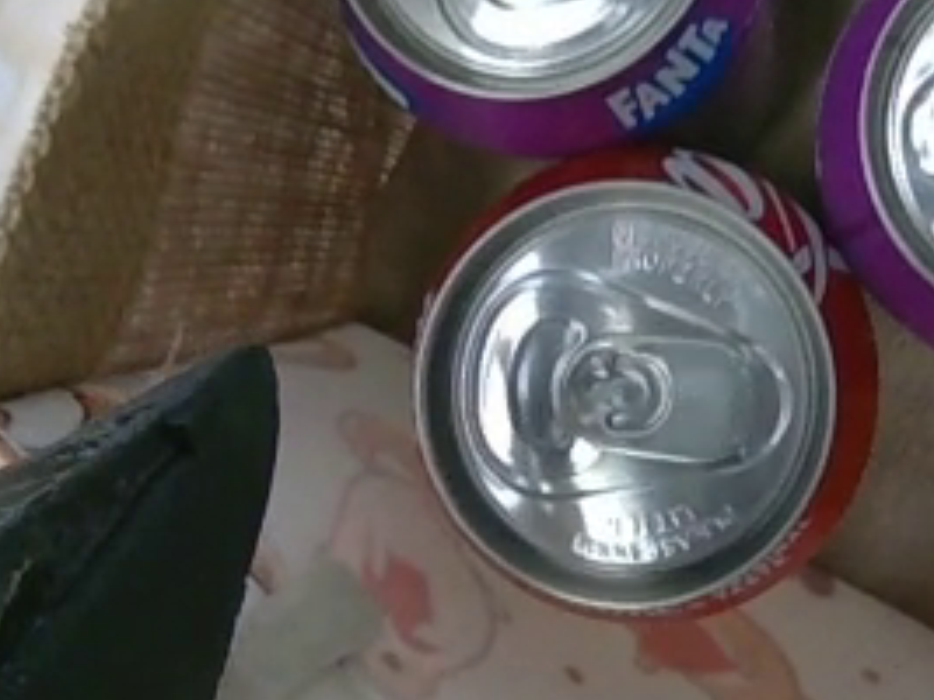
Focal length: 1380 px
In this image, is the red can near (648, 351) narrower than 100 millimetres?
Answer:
yes
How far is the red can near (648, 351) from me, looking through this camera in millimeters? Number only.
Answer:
167
